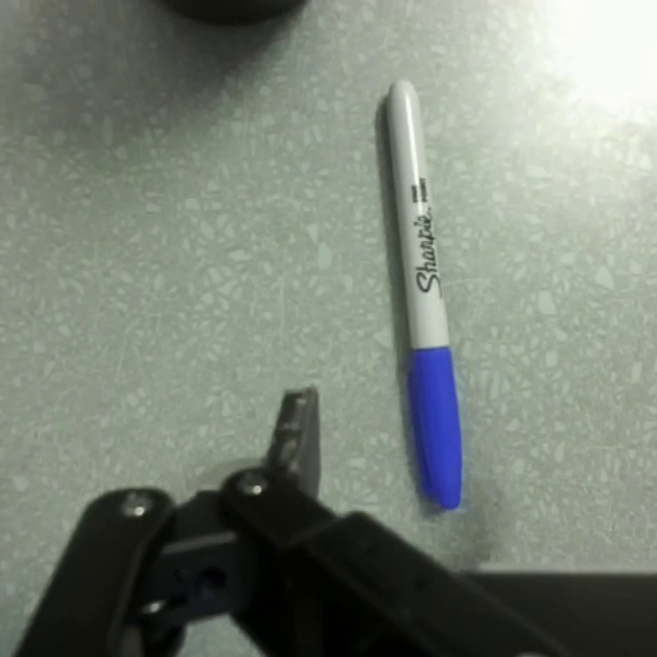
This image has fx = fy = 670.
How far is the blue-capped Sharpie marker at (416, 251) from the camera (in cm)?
21.6
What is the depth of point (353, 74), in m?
0.220
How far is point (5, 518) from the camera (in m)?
0.213
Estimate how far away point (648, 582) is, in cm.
9.4
